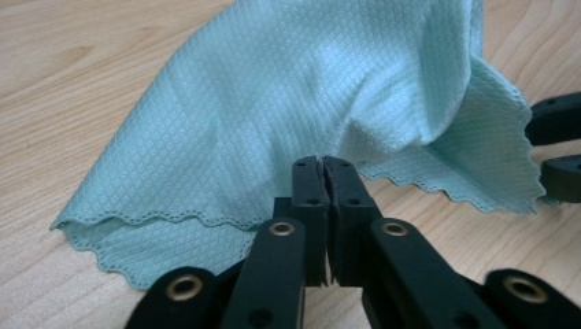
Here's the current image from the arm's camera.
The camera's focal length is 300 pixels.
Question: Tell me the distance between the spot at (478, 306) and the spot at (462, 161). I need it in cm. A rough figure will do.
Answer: 11

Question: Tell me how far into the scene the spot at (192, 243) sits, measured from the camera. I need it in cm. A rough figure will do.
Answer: 10

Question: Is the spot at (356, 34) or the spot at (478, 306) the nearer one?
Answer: spot at (478, 306)

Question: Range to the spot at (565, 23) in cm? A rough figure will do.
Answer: 23

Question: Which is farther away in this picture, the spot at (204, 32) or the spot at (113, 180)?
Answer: spot at (204, 32)

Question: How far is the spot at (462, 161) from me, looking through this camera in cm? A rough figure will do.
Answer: 14

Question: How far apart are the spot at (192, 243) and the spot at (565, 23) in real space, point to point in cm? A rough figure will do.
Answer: 31

